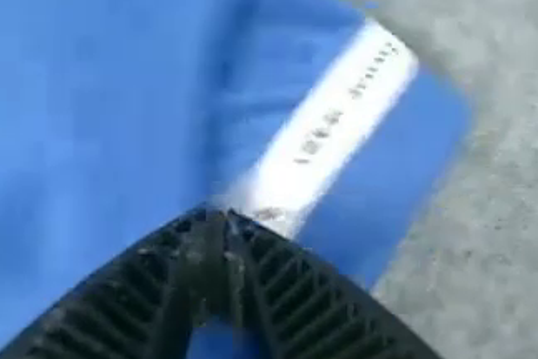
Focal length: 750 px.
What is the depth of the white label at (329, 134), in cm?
15.4
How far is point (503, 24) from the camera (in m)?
0.154
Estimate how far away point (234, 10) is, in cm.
14.4
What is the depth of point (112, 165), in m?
0.149
